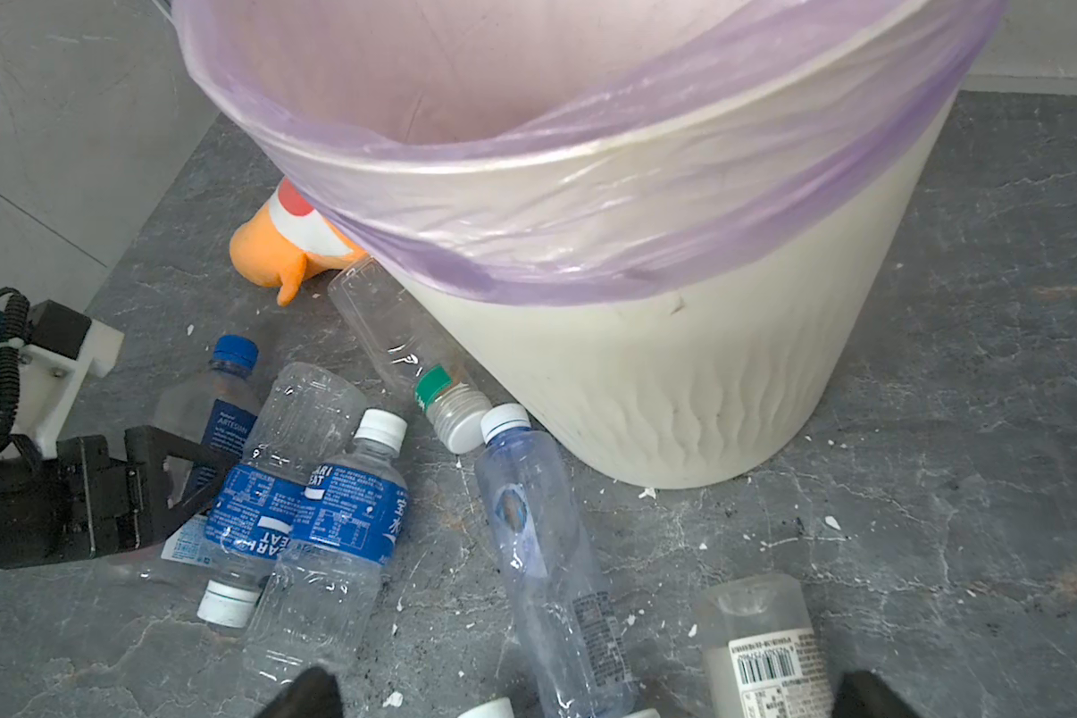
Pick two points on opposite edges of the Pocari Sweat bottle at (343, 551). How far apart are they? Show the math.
Physical size ≈ 5.9 cm
Endpoints: (291, 531), (384, 568)
Apparent size = √((384 - 291)² + (568 - 531)²) = 100 px
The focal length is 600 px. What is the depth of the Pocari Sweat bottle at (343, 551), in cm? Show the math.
Depth = focal length × physical size / apparent size = 600 × 5.9 / 100 = 35.4 cm
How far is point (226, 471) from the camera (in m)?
0.41
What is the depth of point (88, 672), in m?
0.43
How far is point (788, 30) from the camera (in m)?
0.12
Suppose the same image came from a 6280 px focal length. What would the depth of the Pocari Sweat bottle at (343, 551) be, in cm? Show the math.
Depth = focal length × physical size / apparent size = 6280 × 5.9 / 100 = 370.5 cm
